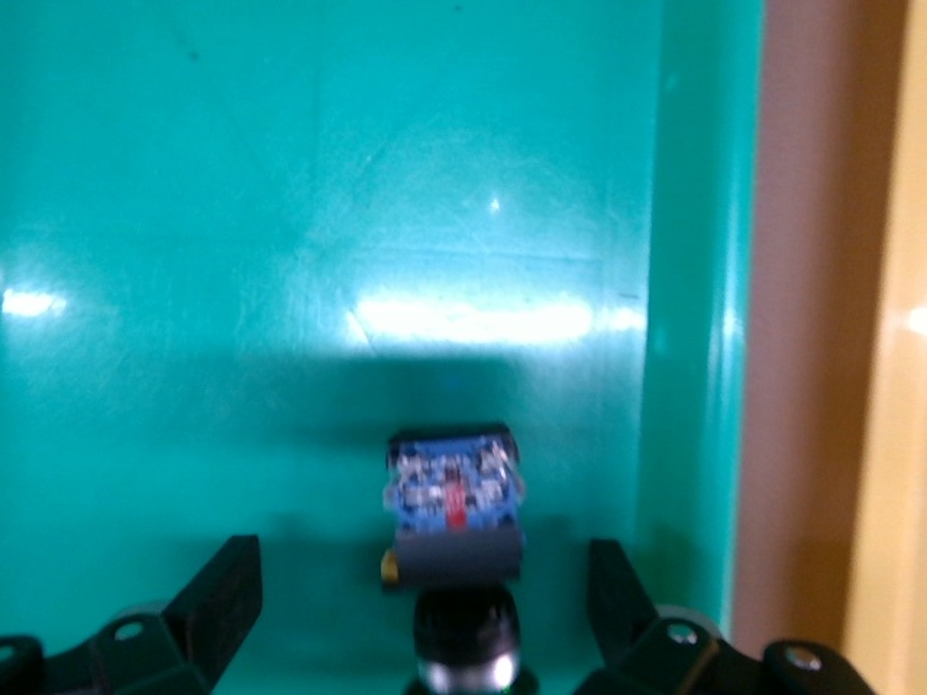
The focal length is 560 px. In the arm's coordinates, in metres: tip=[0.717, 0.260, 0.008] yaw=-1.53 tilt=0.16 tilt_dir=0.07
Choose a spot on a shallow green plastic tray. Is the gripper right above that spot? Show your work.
Shallow green plastic tray: at (362, 217)
Going straight down, the gripper lands at: (430, 553)
Error right in the image ~ -0.020 m
Error up in the image ~ 0.102 m
Image right, in the arm's axes = (cos(yaw), sin(yaw)) = (cos(-1.53), sin(-1.53)) = (0.041, -0.999)
Image up, in the arm's axes = (-sin(yaw), cos(yaw)) = (0.999, 0.041)
Move = error right * image right + error up * image up = -0.020 * (0.041, -0.999) + 0.102 * (0.999, 0.041) = (0.101, 0.024) m
Goal = tip + move = (0.717, 0.260) + (0.101, 0.024) = (0.818, 0.284) m
Distance to move = sqrt(0.101**2 + 0.024**2) = 0.104 m
Lined up (within 0.02 m)? 0.104 >= 0.02, so no
